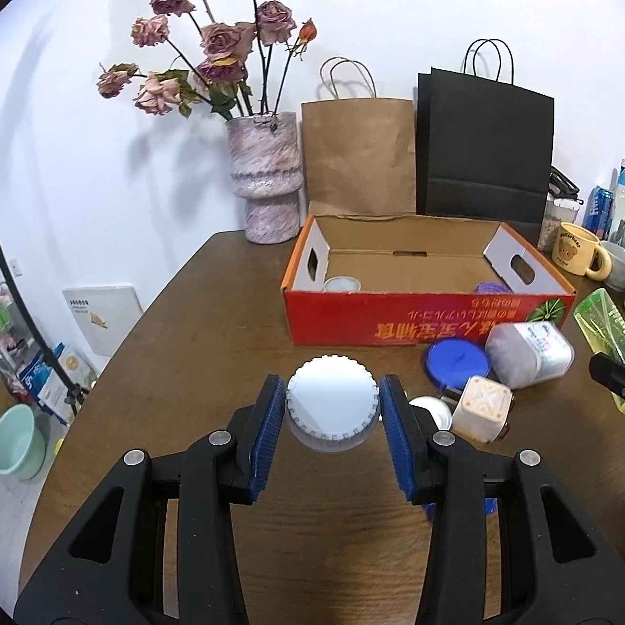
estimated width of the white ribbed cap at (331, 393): 3.4 centimetres
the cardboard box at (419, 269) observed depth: 43.6 centimetres
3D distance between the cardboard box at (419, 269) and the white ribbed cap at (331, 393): 36.5 centimetres
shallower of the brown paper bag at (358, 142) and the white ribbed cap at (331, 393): The white ribbed cap
